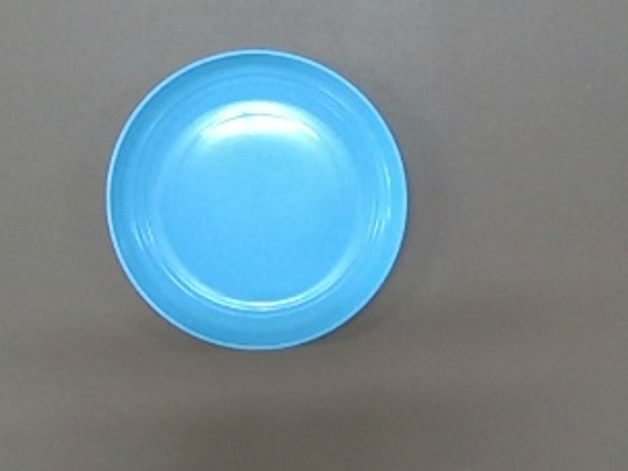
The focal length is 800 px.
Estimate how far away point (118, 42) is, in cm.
54.0
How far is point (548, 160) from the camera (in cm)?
54.7
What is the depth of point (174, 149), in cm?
54.2
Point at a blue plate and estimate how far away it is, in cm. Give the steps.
Pixel: (259, 189)
Opposite edges: (257, 50), (257, 348)
Size in pixels = 348 - 50 = 298 px
Physical size ≈ 19.7 cm
Depth = focal length * physical size / size in pixels = 800 * 19.7 / 298 = 52.9 cm
